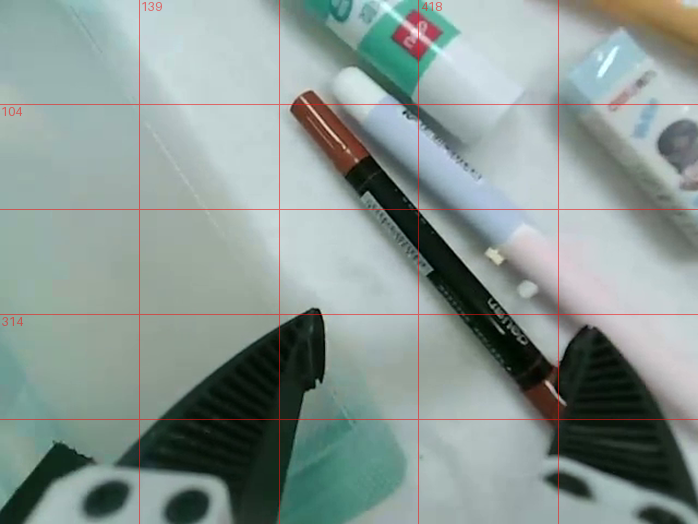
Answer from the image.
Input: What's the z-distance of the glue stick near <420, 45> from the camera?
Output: Around 13.4 cm.
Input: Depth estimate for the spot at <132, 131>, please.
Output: Around 16.4 cm.
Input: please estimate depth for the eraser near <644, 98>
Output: Around 12.7 cm.
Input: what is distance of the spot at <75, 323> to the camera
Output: Around 17.8 cm.
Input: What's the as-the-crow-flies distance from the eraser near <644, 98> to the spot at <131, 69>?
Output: Around 15.4 cm.
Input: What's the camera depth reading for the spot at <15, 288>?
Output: Around 18.2 cm.
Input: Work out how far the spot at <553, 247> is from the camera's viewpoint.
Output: Around 13.5 cm.
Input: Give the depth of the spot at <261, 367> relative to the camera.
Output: Around 10.7 cm.
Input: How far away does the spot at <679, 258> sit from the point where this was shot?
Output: Around 13.6 cm.
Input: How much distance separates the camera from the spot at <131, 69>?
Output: Around 16.2 cm.
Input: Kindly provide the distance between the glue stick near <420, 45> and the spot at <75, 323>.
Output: Around 15.1 cm.
